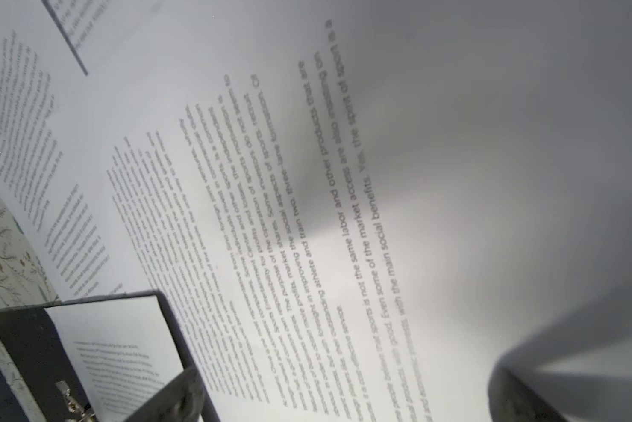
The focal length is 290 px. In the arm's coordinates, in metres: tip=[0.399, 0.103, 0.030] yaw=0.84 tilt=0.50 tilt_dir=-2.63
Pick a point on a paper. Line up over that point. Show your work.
Paper: pixel (115, 335)
Spot straight below the gripper: (370, 342)
Offset right in the image ≈ -0.208 m
Offset up in the image ≈ -0.069 m (measured in the arm's xy plane; from this camera angle, the point appears above the landing spot)
Image right, in the arm's axes = (cos(yaw), sin(yaw)) = (cos(0.84), sin(0.84)) = (0.667, 0.745)
Image up, in the arm's axes = (-sin(yaw), cos(yaw)) = (-0.745, 0.667)
Move = offset right × image right + offset up × image up = -0.208 × (0.667, 0.745) + (-0.069) × (-0.745, 0.667) = (-0.087, -0.201) m
Target = tip + move = (0.399, 0.103) + (-0.087, -0.201) = (0.312, -0.098) m
Length of the move = √((-0.087)² + (-0.201)²) = 0.219 m
Lined up already (within 0.02 m)? 0.219 ≥ 0.02, so no
